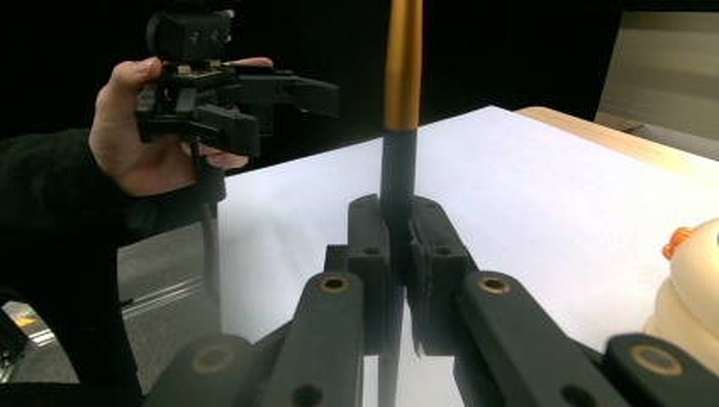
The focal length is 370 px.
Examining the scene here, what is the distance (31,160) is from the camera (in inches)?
12.07

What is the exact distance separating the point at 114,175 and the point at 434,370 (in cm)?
30.1

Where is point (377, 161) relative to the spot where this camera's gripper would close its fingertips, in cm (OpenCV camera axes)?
(1.8, -6.5, 42.5)

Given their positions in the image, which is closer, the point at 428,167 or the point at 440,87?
the point at 428,167

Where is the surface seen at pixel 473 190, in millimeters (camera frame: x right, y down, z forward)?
(137, -14, 438)

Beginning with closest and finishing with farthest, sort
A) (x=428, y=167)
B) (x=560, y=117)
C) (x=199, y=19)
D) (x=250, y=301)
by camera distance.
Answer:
(x=199, y=19) < (x=250, y=301) < (x=428, y=167) < (x=560, y=117)

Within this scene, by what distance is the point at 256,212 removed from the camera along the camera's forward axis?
46.5cm

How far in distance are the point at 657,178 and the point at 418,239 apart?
45.1 centimetres

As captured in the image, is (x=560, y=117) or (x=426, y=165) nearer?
(x=426, y=165)

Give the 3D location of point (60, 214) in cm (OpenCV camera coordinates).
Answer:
(-26.0, 1.1, 31.8)

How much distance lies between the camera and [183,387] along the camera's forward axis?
0.048m

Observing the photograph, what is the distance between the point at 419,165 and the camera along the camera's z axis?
509mm

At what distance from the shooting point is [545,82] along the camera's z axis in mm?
1333

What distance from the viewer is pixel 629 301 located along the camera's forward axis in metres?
0.276

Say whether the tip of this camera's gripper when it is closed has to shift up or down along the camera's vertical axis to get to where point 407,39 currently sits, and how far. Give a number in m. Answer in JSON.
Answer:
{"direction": "up", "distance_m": 0.041}

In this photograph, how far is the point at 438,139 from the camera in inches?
22.53

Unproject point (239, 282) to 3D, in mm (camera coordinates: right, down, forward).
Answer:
(-116, 78, 359)

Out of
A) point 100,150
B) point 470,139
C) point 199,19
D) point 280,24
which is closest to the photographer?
point 199,19

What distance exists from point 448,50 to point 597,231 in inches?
42.81

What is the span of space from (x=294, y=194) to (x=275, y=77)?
0.214 metres

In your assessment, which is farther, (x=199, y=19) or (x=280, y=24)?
(x=280, y=24)

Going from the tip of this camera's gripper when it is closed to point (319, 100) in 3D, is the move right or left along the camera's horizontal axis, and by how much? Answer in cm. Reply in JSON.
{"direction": "left", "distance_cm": 4.0}

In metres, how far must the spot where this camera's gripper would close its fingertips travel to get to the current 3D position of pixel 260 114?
0.223

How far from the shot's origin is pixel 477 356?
0.217 feet

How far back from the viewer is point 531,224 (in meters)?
0.369

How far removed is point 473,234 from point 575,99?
1.180 m

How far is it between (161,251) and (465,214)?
155.4 cm
